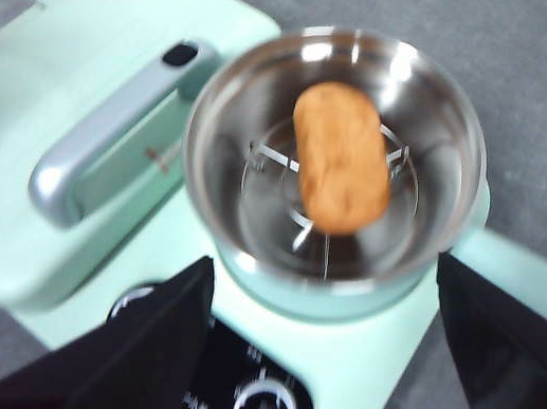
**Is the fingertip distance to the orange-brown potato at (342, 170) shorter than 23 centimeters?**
yes

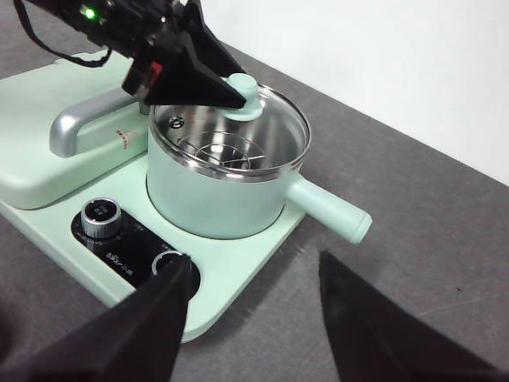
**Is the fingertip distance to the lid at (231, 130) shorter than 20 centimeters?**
no

